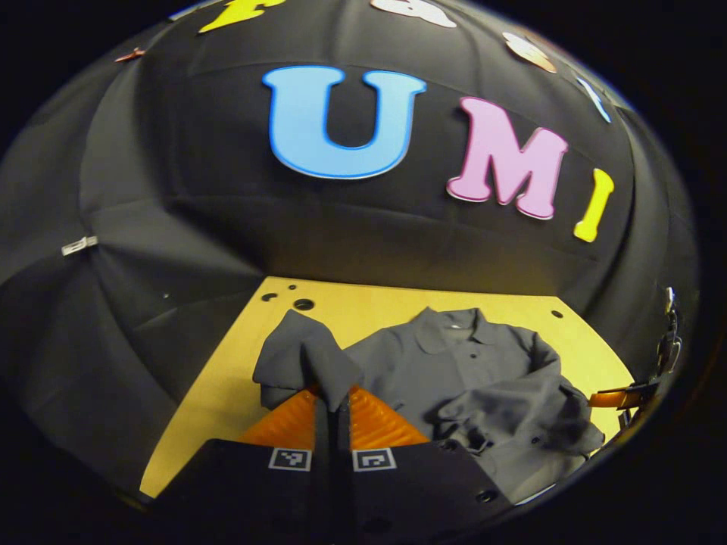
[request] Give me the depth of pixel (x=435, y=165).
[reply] 18.7in
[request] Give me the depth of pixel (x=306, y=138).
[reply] 16.3in
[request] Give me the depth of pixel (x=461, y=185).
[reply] 19.6in
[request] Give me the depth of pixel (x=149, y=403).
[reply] 15.4in
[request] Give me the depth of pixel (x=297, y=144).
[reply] 16.4in
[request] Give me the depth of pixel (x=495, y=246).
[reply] 23.8in
